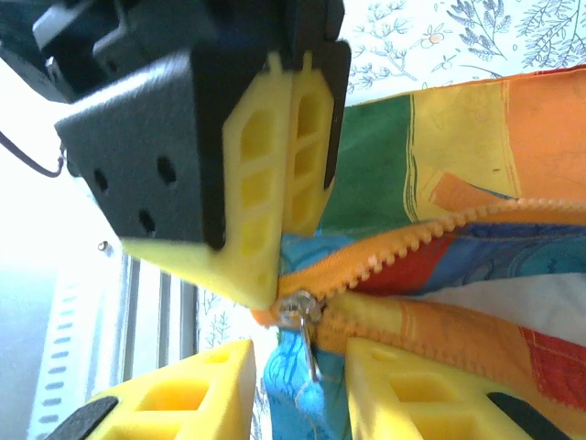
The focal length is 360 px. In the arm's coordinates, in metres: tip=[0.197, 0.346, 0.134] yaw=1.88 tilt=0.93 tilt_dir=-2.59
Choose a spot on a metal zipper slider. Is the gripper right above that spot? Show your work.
Metal zipper slider: at (299, 311)
Where the gripper would land: (366, 374)
Offset right in the picture ≈ 0.000 m
Offset up in the picture ≈ 0.011 m
Picture right, in the arm's axes = (cos(yaw), sin(yaw)) = (cos(1.88), sin(1.88)) = (-0.304, 0.953)
Picture up, in the arm's axes = (-sin(yaw), cos(yaw)) = (-0.953, -0.304)
Move = offset right * picture right + offset up * picture up = 0.000 * (-0.304, 0.953) + 0.011 * (-0.953, -0.304) = (-0.010, -0.003) m
Target = tip + move = (0.197, 0.346) + (-0.010, -0.003) = (0.187, 0.343) m
Length of the move = sqrt((-0.010)^2 + (-0.003)^2) = 0.010 m
Lined up (within 0.02 m)? 0.010 < 0.02, so yes
